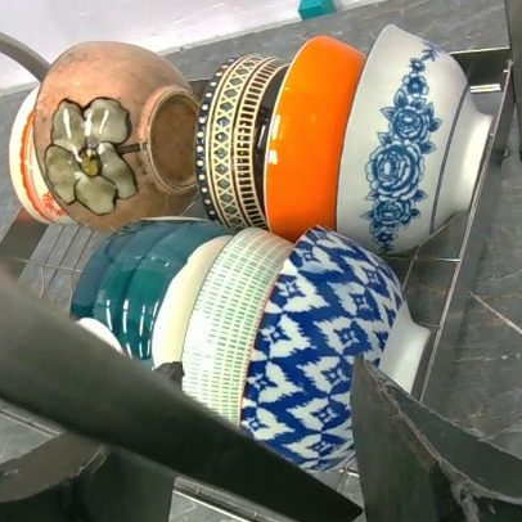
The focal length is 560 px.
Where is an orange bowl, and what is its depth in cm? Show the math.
Position in the image: (310, 115)
Opposite edges: (269, 131), (343, 145)
Span in pixels = √((343 - 269)² + (145 - 131)²) = 75 px
True span ≈ 3.5 cm
Distance from the camera = focal length × true span / span in pixels = 560 × 3.5 / 75 = 26.1 cm
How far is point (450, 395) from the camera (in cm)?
30.9
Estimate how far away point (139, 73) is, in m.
0.318
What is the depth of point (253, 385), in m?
0.199
